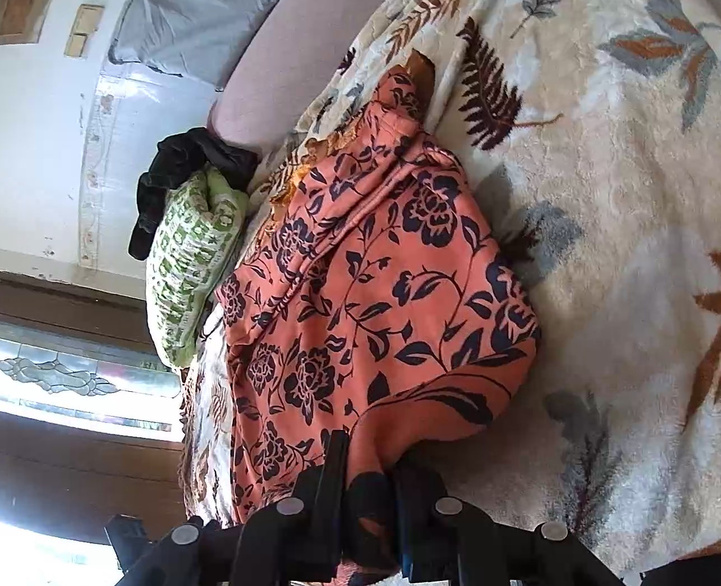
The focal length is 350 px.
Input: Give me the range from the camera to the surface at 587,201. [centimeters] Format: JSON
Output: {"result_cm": 15.8}
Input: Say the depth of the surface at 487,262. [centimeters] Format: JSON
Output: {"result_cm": 19.1}
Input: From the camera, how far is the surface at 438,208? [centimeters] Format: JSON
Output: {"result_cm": 25.4}
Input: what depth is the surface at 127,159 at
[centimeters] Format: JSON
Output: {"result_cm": 87.1}
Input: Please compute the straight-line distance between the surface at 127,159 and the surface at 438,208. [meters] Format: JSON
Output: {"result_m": 1.087}
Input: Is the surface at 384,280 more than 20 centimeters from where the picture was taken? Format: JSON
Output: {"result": true}
